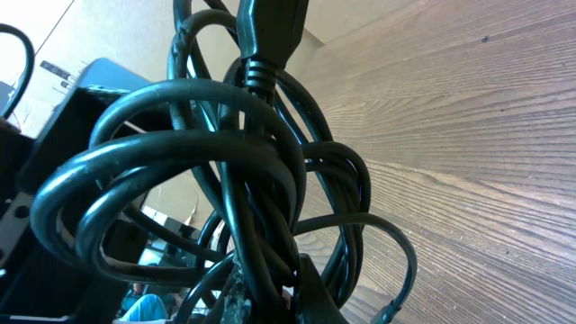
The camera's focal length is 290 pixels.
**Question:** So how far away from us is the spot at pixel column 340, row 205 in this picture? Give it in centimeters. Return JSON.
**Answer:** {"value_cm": 11.2}

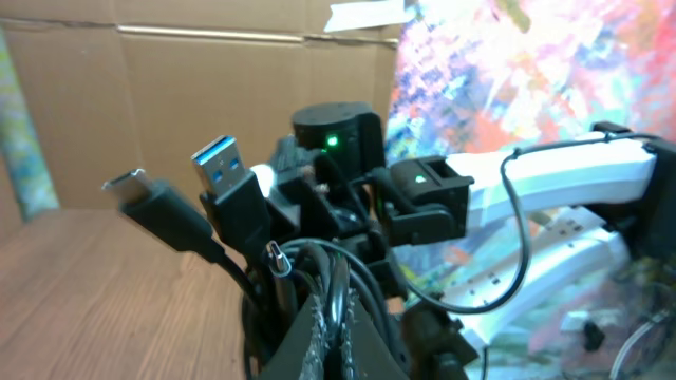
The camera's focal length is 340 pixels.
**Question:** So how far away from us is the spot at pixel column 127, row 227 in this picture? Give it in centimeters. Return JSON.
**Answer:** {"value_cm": 79.0}

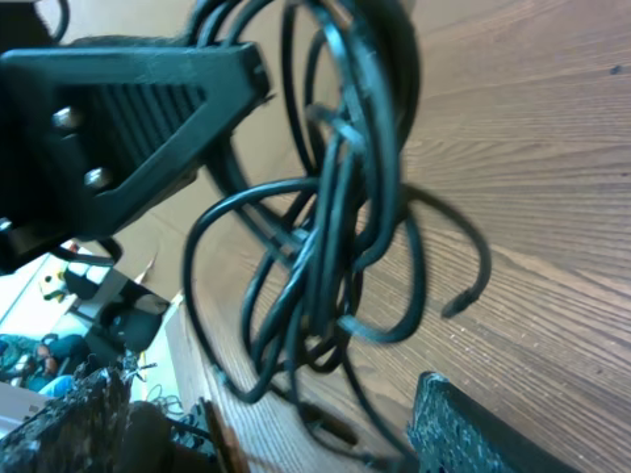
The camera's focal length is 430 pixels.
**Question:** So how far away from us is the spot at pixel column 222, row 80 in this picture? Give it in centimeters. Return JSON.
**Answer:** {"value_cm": 11.9}

